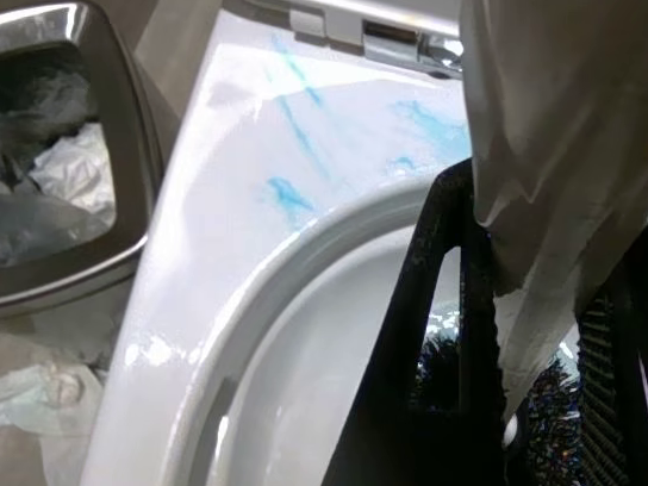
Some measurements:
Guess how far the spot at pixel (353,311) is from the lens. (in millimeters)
485 mm
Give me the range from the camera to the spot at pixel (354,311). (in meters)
0.485 m
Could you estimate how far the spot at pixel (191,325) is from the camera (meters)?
0.402 m
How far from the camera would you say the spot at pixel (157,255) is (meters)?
0.414 m
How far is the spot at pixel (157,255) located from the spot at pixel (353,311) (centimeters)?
13.0 cm
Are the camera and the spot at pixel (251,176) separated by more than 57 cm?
No
